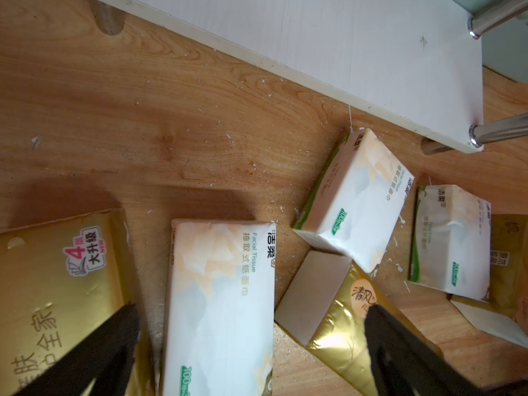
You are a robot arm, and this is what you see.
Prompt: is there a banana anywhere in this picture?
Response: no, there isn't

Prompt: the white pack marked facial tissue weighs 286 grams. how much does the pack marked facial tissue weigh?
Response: it weighs 286 grams.

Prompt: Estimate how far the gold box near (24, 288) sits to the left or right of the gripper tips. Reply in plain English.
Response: My estimate is 12.1 cm to the left.

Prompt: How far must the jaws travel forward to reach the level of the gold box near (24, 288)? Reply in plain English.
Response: Roughly 2.4 cm ahead of the tips.

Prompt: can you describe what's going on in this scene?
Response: several white and gold packs are lying around on a wood-grain surface, with a white shelf on metal legs above them. two dark gripper tips poke in at the bottom of the view. there are also small white specks scattered about.

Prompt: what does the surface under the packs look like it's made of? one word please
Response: wood

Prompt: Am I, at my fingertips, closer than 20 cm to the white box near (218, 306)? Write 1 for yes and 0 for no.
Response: 1

